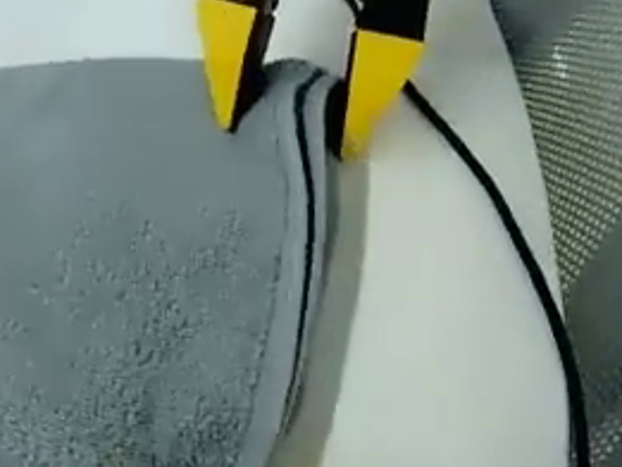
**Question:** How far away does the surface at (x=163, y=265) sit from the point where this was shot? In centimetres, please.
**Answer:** 14.2

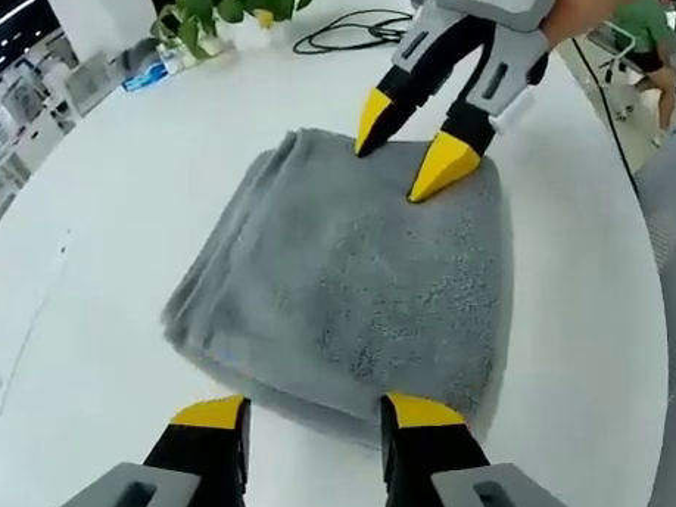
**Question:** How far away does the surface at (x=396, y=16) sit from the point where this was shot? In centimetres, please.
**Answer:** 52.0

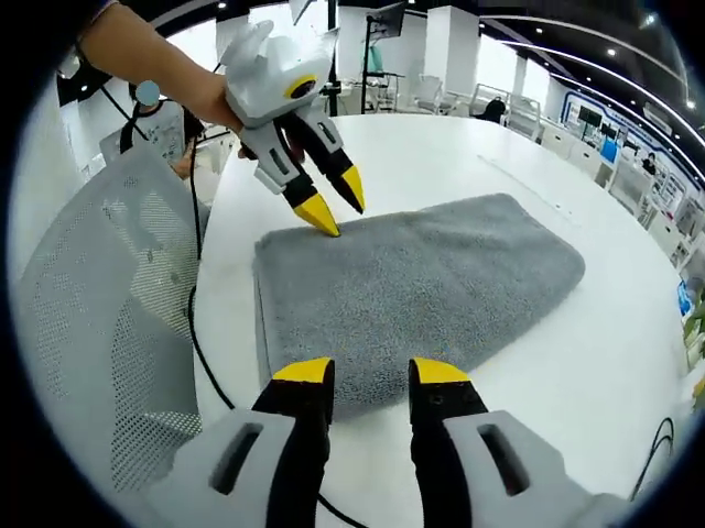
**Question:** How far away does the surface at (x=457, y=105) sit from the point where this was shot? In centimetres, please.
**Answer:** 250.5

